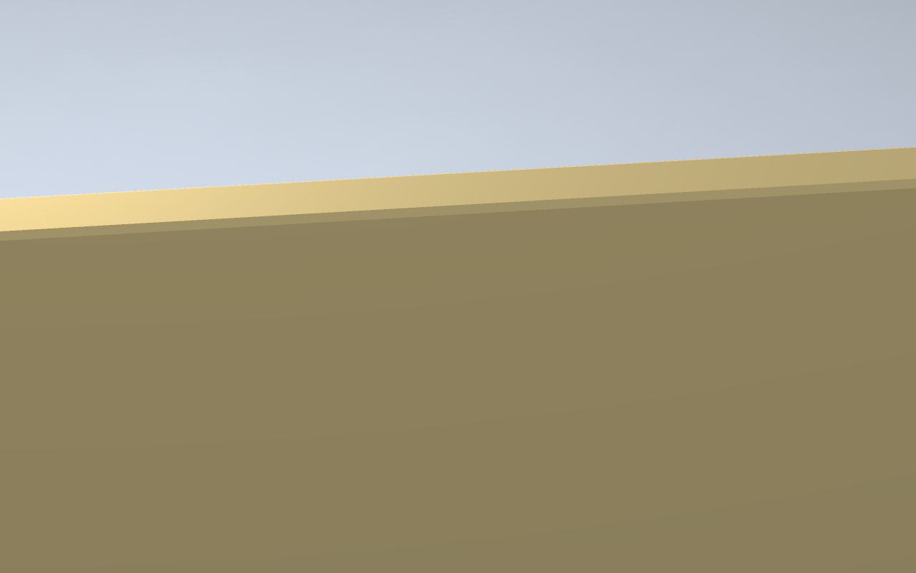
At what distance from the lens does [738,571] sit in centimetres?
53.4

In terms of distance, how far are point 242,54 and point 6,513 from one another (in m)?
0.546

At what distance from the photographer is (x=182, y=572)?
51.8 centimetres

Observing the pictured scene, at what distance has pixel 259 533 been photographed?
0.510 metres

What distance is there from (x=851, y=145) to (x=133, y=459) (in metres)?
0.502

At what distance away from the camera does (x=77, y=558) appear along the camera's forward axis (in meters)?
0.511

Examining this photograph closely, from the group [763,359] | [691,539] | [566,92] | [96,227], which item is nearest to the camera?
[96,227]

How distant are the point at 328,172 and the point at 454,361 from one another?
18.58 inches

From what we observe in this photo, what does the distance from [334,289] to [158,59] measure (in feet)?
1.917

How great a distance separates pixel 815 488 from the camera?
0.514 meters

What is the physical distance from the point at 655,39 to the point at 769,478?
1.763 ft

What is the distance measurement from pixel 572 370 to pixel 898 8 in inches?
23.73

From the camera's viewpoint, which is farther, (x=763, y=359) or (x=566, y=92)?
(x=566, y=92)

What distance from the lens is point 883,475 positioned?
51.2cm

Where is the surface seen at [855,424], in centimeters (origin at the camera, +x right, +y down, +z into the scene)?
(6.6, 2.3, 49.9)

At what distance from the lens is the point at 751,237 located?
454mm

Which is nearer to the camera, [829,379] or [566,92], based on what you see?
[829,379]

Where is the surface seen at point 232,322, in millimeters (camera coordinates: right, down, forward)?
(-35, 6, 460)

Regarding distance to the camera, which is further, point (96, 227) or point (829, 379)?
point (829, 379)

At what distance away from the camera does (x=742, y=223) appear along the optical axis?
451 millimetres

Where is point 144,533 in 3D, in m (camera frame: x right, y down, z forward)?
(-0.053, 0.042, 0.507)

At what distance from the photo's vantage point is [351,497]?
1.651 feet

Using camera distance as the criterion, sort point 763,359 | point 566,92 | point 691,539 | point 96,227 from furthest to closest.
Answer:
point 566,92, point 691,539, point 763,359, point 96,227
